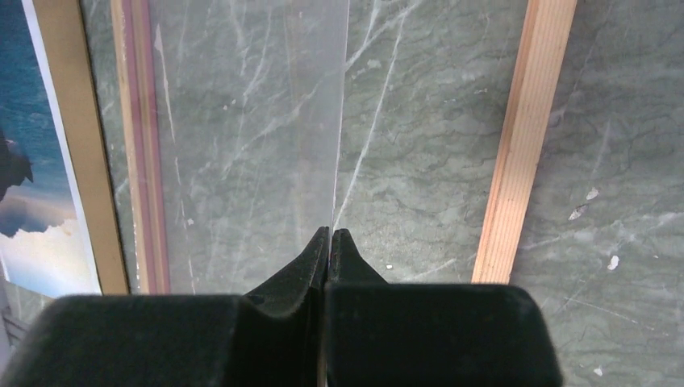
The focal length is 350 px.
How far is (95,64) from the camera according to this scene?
34.8cm

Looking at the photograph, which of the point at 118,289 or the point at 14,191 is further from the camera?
the point at 14,191

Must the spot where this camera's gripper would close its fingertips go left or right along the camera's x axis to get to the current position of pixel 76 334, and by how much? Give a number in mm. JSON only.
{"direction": "left", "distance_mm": 19}

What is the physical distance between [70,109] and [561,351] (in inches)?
19.67

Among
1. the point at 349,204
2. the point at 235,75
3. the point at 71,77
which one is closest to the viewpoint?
the point at 349,204

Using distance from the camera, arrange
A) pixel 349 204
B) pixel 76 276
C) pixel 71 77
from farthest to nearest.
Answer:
pixel 76 276 > pixel 71 77 > pixel 349 204

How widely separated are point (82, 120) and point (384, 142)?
1.130 ft

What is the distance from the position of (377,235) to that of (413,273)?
0.04 metres

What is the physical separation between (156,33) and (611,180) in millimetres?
348

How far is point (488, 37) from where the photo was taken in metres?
0.19

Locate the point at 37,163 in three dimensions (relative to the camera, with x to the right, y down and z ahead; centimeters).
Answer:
(-39.6, -3.7, 44.1)

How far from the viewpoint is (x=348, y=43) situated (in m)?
0.22

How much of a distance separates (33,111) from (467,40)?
1.631ft

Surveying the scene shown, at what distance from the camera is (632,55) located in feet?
0.53

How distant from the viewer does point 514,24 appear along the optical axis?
0.18 m

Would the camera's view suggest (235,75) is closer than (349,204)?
No

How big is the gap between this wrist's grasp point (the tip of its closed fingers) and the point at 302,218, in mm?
127

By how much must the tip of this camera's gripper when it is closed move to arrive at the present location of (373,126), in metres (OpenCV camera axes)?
(0.022, -0.061, 0.080)

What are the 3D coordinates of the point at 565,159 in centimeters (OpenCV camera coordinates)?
(11.5, -1.7, 18.4)

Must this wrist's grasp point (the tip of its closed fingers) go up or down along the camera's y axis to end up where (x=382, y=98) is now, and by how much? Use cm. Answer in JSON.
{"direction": "up", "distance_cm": 7.8}

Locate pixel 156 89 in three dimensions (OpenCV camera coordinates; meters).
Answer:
(-0.175, -0.093, 0.316)

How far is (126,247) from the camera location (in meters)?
0.40

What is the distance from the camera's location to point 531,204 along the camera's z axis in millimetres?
195

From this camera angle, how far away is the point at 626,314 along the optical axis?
187mm

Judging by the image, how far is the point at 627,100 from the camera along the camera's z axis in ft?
0.55

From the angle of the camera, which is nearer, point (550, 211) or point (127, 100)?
point (550, 211)

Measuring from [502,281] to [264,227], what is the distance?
18.5cm
